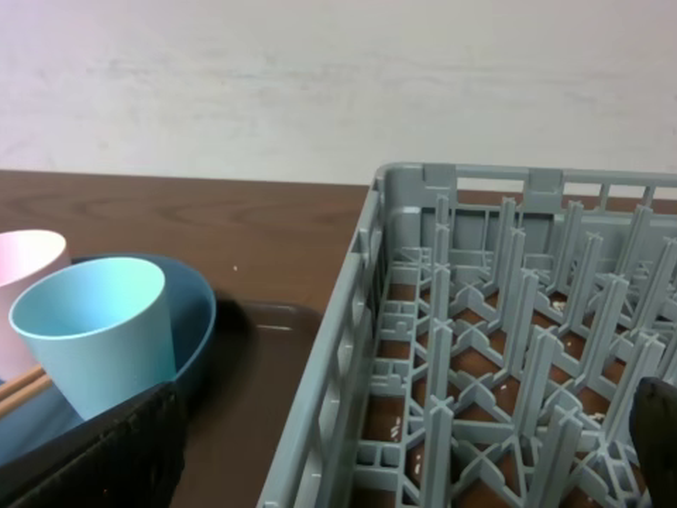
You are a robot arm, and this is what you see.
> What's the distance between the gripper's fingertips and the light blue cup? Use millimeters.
270 mm
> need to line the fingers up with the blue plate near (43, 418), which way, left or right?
Left
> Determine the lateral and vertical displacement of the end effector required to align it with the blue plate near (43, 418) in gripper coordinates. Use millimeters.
Left: 222 mm / down: 141 mm
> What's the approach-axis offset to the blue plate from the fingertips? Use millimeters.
141 mm
